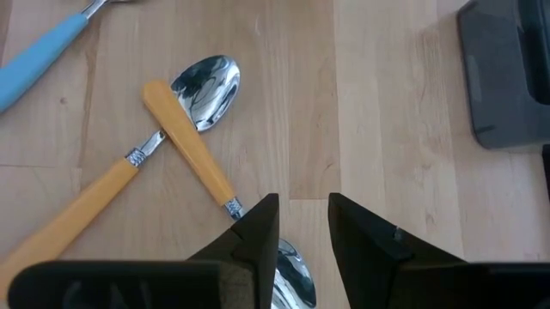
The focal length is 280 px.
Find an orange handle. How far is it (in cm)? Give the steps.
Position in the image: (43, 247)
Edge pixels: (55, 218), (73, 239)
Apparent size = √((73 - 55)² + (239 - 218)²) = 28 px
Real size ≈ 1.6 cm
Depth = focal length × real size / apparent size = 280 × 1.6 / 28 = 16.0 cm
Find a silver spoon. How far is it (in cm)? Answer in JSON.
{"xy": [295, 296], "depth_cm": 18.0}
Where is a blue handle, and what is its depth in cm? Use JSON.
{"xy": [29, 64], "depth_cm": 16.3}
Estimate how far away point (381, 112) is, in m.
0.26
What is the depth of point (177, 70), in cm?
20.2
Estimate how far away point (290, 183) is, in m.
0.22
